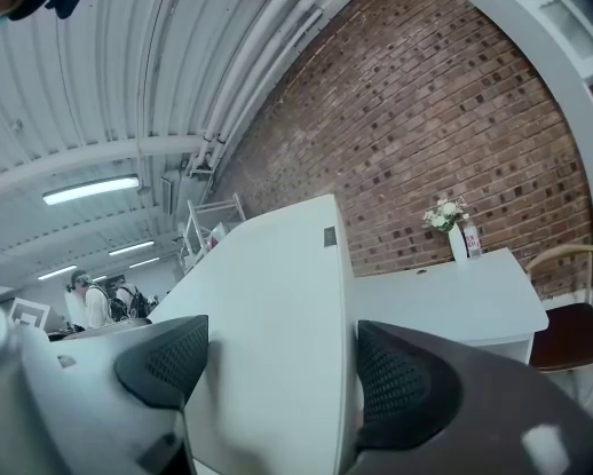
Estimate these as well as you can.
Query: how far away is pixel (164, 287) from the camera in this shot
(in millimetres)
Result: about 4707 mm
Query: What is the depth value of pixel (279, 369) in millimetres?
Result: about 63 mm
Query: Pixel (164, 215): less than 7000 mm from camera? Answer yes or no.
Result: yes
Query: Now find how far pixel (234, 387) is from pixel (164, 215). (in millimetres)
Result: about 4582 mm
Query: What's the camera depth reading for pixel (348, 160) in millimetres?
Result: about 1081 mm
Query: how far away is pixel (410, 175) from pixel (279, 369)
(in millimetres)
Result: about 1088 mm
